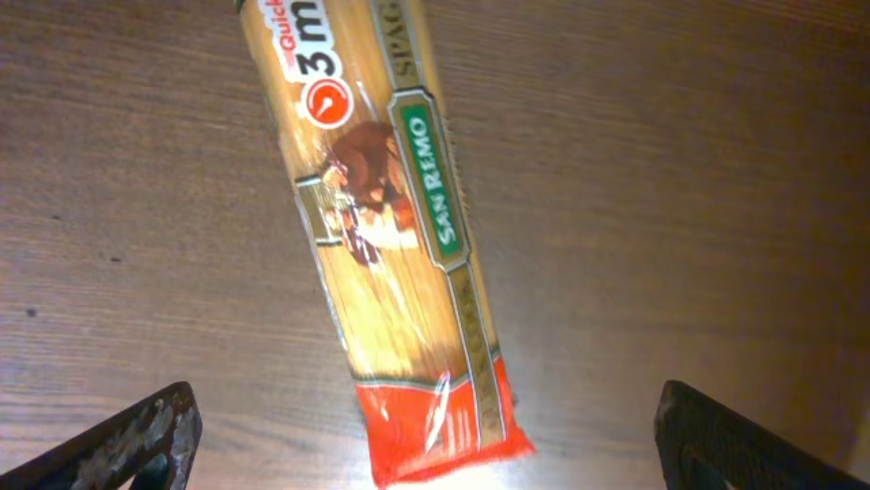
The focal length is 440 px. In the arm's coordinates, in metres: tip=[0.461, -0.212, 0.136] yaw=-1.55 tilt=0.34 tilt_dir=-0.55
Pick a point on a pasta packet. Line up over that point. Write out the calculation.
Pasta packet: pixel (340, 49)
Spot straight below the gripper: (387, 288)
Offset right in the picture ~ -0.018 m
Offset up in the picture ~ 0.099 m
Picture right, in the arm's axes = (cos(yaw), sin(yaw)) = (cos(-1.55), sin(-1.55)) = (0.021, -1.000)
Picture up, in the arm's axes = (-sin(yaw), cos(yaw)) = (1.000, 0.021)
Move = offset right * picture right + offset up * picture up = -0.018 * (0.021, -1.000) + 0.099 * (1.000, 0.021) = (0.099, 0.020) m
Goal = tip + move = (0.461, -0.212) + (0.099, 0.020) = (0.560, -0.192) m
Distance to move = sqrt(0.099**2 + 0.020**2) = 0.101 m
Lined up before moving (within 0.02 m)? 0.101 >= 0.02, so no
